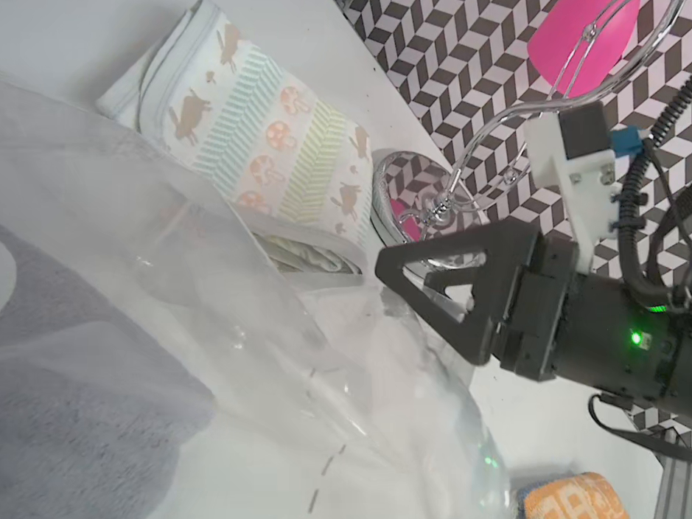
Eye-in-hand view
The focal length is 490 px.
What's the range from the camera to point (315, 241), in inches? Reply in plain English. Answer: Seen from the camera, point (315, 241) lies at a depth of 16.3 inches.
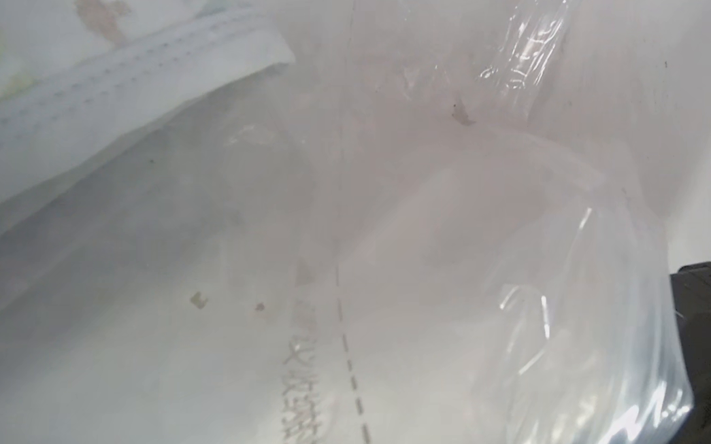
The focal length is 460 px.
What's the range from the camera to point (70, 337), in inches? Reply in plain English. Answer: Seen from the camera, point (70, 337) lies at a depth of 5.2 inches.
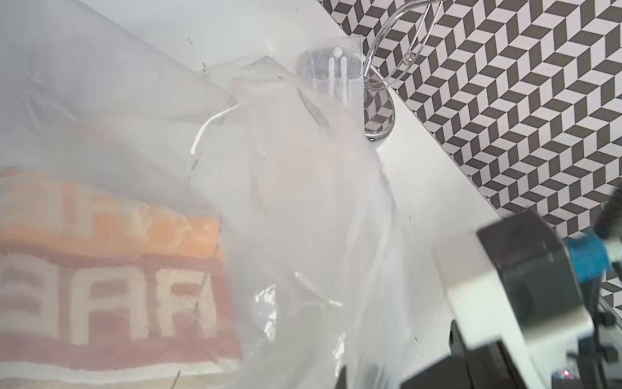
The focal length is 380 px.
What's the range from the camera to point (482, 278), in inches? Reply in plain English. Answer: Seen from the camera, point (482, 278) lies at a depth of 5.4 inches.
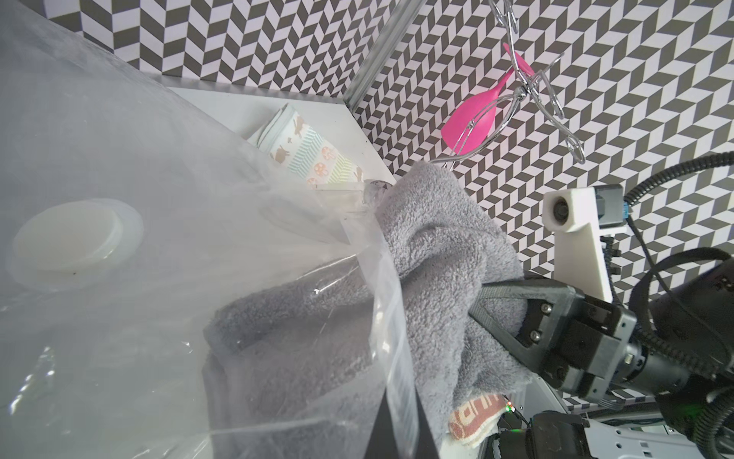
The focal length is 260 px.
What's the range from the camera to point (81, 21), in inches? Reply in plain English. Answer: Seen from the camera, point (81, 21) lies at a depth of 11.2 inches.
